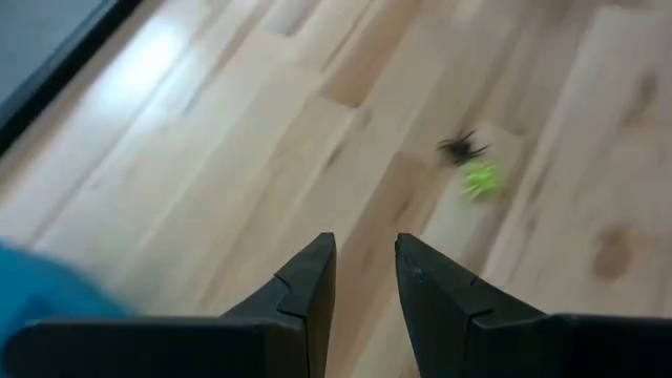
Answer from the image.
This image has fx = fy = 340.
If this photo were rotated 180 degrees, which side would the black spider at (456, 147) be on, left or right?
left
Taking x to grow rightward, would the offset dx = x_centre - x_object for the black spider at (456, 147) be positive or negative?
negative
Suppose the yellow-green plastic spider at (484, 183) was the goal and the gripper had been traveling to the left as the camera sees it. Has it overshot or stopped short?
overshot
